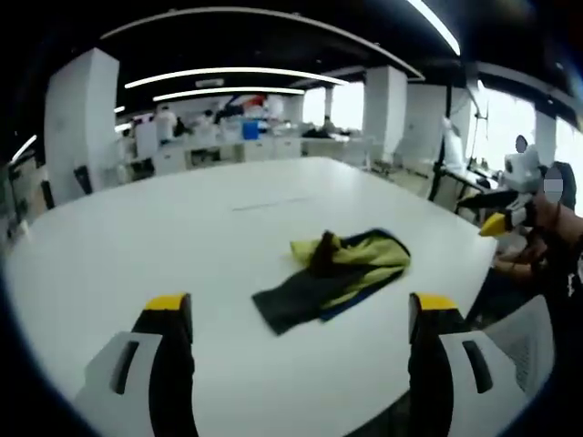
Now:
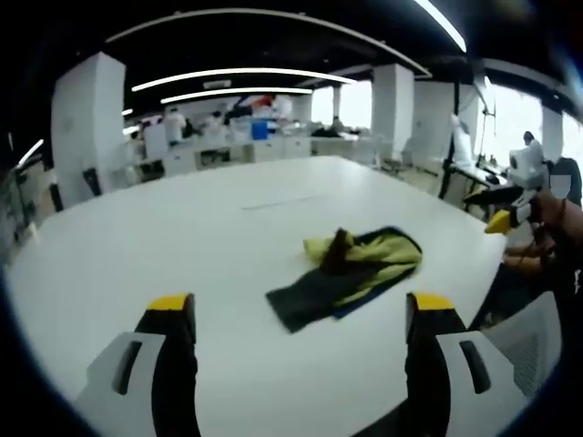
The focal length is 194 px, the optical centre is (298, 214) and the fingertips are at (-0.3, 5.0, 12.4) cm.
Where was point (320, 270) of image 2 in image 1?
[307, 272]
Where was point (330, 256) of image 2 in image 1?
[316, 258]
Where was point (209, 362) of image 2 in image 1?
[204, 363]
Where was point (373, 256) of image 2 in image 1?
[360, 258]
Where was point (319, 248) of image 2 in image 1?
[305, 251]
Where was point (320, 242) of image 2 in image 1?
[306, 244]
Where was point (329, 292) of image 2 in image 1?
[315, 295]
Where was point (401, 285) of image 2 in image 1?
[388, 288]
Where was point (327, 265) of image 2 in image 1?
[314, 267]
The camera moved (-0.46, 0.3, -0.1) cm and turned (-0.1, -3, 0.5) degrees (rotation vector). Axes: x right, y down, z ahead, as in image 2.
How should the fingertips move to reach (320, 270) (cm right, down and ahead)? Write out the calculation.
Match in image 1: (307, 272)
Lens distortion: small
Without the rotation = (307, 272) rotated by (0.1, 3, -0.5) degrees = (318, 272)
Parallax in x = 318 - 320 = -2 px, too small to triangulate
Depth ≈ 31.6 cm
Right of the camera ≈ 3.6 cm
Down from the camera ≈ 9.4 cm
Offset = (right, down, depth) - fingertips = (3.6, 9.4, 31.6) - (-0.3, 5.0, 12.4) = (3.9, 4.4, 19.2) cm
Between the fingers? no
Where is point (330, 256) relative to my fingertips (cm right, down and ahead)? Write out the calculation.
Match in image 1: (316, 258)
Lens distortion: small
Without the rotation = (316, 258) rotated by (0.1, 3, -0.5) degrees = (327, 258)
Parallax in x = 327 - 330 = -3 px, too small to triangulate
Depth ≈ 32.4 cm
Right of the camera = (x - centre x) × depth / focal length = (330 - 298) × 32.4 / 194 = 5.3 cm
Down from the camera = (y - centre y) × depth / focal length = (256 - 214) × 32.4 / 194 = 7.0 cm
Offset = (right, down, depth) - fingertips = (5.3, 7.0, 32.4) - (-0.3, 5.0, 12.4) = (5.6, 2.0, 20.0) cm
Between the fingers? no
